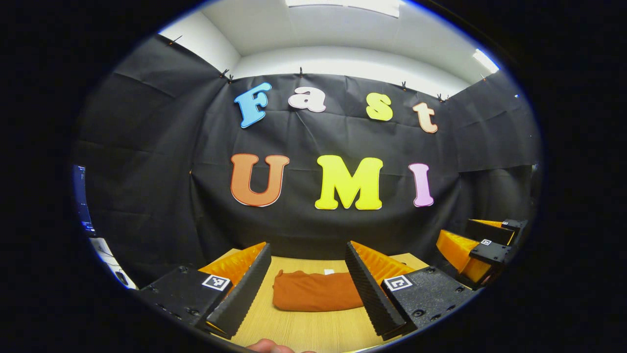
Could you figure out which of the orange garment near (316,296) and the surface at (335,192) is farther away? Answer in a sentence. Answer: For the orange garment near (316,296) versus the surface at (335,192), the deeper object is the surface at (335,192).
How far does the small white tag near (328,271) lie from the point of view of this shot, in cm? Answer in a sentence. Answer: The distance between the lens and the small white tag near (328,271) is 62.2 centimeters.
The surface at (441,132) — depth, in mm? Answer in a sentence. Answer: The camera is separated from the surface at (441,132) by 754 millimeters.
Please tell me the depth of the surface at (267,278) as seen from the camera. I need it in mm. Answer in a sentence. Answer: Seen from the camera, the surface at (267,278) lies at a depth of 517 millimeters.
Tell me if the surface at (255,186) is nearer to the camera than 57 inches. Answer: yes
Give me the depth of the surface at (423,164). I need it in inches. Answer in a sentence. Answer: The distance from the camera to the surface at (423,164) is 29.4 inches.
